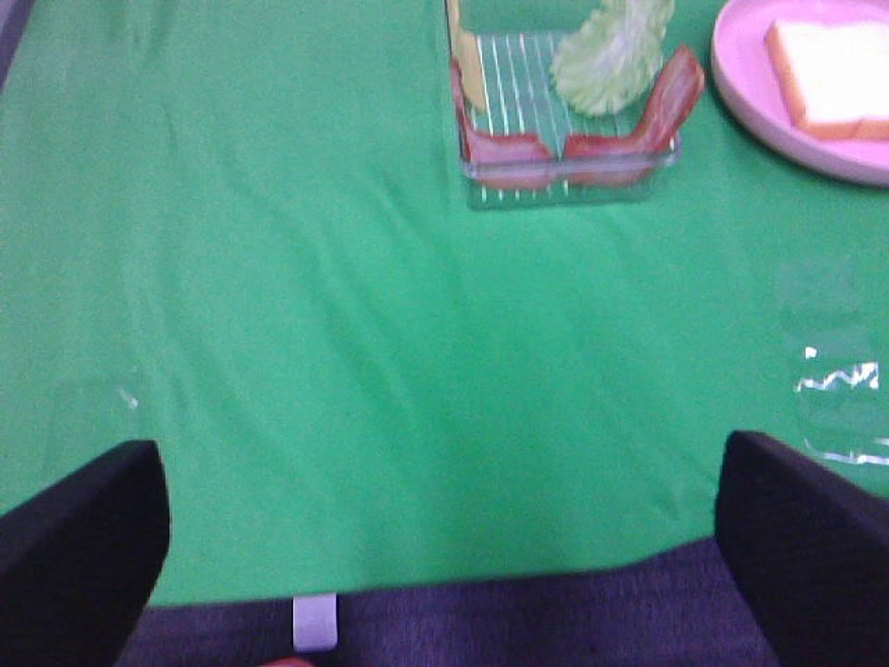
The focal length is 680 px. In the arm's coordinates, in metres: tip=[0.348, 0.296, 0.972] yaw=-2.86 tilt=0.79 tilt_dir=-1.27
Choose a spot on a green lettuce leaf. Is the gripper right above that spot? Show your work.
Green lettuce leaf: pixel (606, 63)
Going straight down, the gripper lands at: (437, 567)
Offset right in the picture ≈ 0.112 m
Offset up in the picture ≈ 0.323 m
Picture right, in the arm's axes = (cos(yaw), sin(yaw)) = (cos(-2.86), sin(-2.86)) = (-0.961, -0.278)
Picture up, in the arm's axes = (-sin(yaw), cos(yaw)) = (0.278, -0.961)
Move = offset right × picture right + offset up × picture up = 0.112 × (-0.961, -0.278) + 0.323 × (0.278, -0.961) = (-0.018, -0.342) m
Goal = tip + move = (0.348, 0.296) + (-0.018, -0.342) = (0.330, -0.046) m
Distance to move = √((-0.018)² + (-0.342)²) = 0.342 m
Lined up (within 0.02 m)? 0.342 ≥ 0.02, so no
